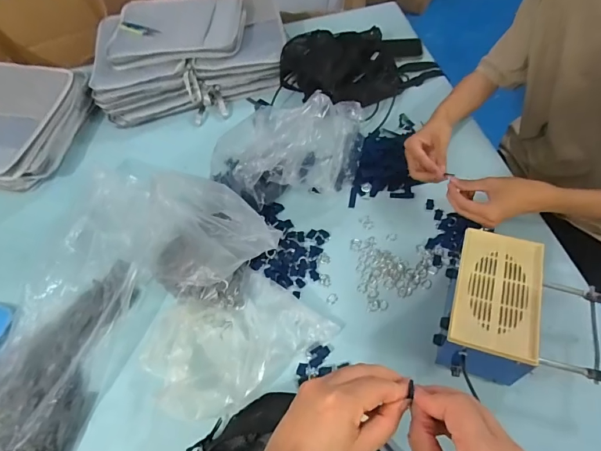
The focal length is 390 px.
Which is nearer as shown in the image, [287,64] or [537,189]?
[537,189]

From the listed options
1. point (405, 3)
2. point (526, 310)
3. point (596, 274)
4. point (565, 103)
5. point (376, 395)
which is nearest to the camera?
point (376, 395)

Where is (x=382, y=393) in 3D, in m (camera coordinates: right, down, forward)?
(0.062, 0.126, 0.292)

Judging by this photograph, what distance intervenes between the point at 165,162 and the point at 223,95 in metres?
0.214

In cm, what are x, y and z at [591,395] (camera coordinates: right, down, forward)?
(39.6, 23.1, 51.0)

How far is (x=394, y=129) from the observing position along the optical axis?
84.5cm

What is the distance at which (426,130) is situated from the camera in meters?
0.693

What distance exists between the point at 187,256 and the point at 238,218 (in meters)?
0.106

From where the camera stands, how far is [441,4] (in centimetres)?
191.8

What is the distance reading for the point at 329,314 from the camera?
0.659 metres

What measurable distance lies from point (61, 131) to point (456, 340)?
0.900 meters

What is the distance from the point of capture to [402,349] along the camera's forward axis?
2.037 feet

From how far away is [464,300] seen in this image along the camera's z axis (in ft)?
1.698

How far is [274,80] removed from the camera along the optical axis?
954mm

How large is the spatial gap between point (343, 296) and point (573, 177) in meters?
0.584

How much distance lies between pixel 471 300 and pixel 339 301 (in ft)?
0.737

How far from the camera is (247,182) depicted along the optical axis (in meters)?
0.693

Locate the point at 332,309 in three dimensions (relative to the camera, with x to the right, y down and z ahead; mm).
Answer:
(55, 142, 664)

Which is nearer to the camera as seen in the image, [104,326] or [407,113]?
[104,326]

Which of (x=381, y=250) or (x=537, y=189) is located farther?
(x=381, y=250)

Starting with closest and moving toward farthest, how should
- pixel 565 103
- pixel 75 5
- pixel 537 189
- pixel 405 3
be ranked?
1. pixel 537 189
2. pixel 565 103
3. pixel 75 5
4. pixel 405 3

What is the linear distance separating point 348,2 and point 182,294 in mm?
1214

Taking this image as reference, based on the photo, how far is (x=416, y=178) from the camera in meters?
0.702
